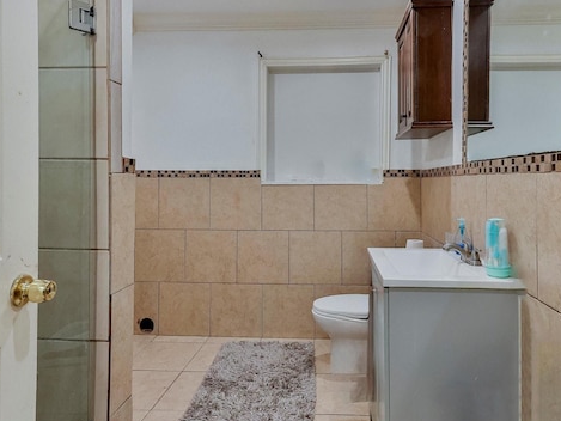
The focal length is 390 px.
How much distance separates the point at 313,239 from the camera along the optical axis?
115 inches

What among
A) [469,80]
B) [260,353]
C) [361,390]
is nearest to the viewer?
[469,80]

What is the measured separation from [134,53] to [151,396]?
241 cm

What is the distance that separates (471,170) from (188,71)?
2189mm

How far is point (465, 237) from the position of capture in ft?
5.80

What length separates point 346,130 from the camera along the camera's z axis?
9.74 feet

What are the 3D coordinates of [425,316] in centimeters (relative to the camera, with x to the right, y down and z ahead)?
(48, 35, 130)

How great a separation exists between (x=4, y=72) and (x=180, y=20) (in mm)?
2483

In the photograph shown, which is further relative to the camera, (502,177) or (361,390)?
(361,390)

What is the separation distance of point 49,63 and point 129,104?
278 mm

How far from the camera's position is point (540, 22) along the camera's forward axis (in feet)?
4.06

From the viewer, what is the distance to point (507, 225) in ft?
4.57

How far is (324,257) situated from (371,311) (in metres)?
1.09

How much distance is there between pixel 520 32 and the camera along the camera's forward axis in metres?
1.36

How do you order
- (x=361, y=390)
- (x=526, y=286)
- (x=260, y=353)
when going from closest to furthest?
(x=526, y=286) → (x=361, y=390) → (x=260, y=353)

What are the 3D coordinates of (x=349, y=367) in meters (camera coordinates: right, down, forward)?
(0.42, 0.95, 2.36)

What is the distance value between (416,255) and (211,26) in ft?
7.36

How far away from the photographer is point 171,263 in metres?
3.03

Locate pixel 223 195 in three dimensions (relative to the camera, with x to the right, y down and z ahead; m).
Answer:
(-0.44, -0.12, 2.97)

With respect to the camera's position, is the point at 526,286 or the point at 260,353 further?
the point at 260,353

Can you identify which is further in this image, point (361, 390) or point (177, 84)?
point (177, 84)

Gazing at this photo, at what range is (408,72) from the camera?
2146 millimetres

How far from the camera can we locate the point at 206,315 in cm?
302
